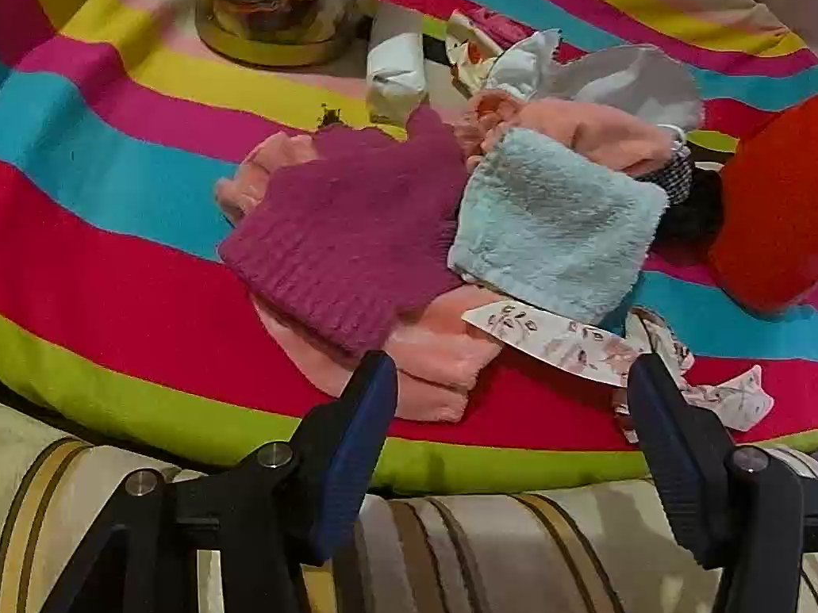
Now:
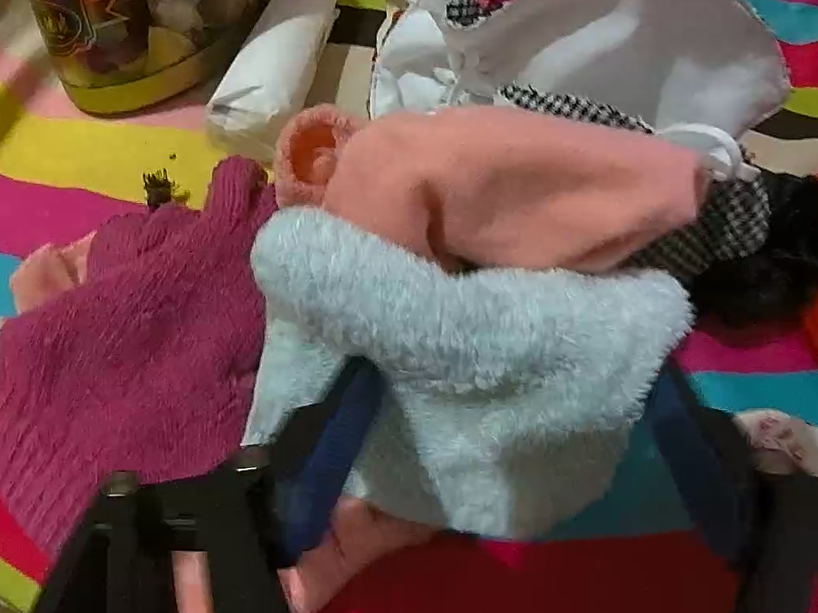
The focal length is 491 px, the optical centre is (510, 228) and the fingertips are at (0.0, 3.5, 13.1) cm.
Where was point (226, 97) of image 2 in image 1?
[385, 73]
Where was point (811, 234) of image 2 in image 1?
[711, 203]
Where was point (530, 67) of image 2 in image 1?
[581, 90]
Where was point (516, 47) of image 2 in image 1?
[574, 80]
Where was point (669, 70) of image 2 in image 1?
[643, 102]
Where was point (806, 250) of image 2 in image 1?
[709, 209]
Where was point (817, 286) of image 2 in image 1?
[716, 231]
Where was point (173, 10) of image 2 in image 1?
[331, 3]
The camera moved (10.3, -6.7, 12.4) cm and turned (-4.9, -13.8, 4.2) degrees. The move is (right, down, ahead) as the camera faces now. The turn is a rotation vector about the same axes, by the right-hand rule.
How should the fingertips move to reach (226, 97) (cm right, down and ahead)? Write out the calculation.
Same point in image 1: (385, 73)
Lens distortion: too large to triangulate
Estimated depth: about 17.7 cm
Right of the camera: about -12.0 cm
Down from the camera: about -5.5 cm
From the fingertips = (right, down, depth) - fingertips = (-12.0, -5.5, 17.7) - (0.0, 3.5, 13.1) = (-12.0, -9.0, 4.6) cm
Between the fingers? no
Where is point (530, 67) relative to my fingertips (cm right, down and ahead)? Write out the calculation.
Same point in image 1: (581, 90)
Lens distortion: small
Without the rotation = (581, 90) rotated by (4.9, 13.8, -4.2) degrees = (699, 22)
Shift in x = 699 - 530 = 169 px
Pixels from centre = 699 - 510 = 189 px
Depth = (focal length * move right - pixels from centre * move ahead) / shift = (491 * 10.3 - 189 * 12.4) / 169 = (5057.3 - 2343.6) / 169 = 2713.7 / 169 = 16.1 cm
Right of the camera: about 0.7 cm
Down from the camera: about -5.5 cm
From the fingertips = (right, down, depth) - fingertips = (0.7, -5.5, 16.1) - (0.0, 3.5, 13.1) = (0.7, -9.0, 3.0) cm
Between the fingers? no
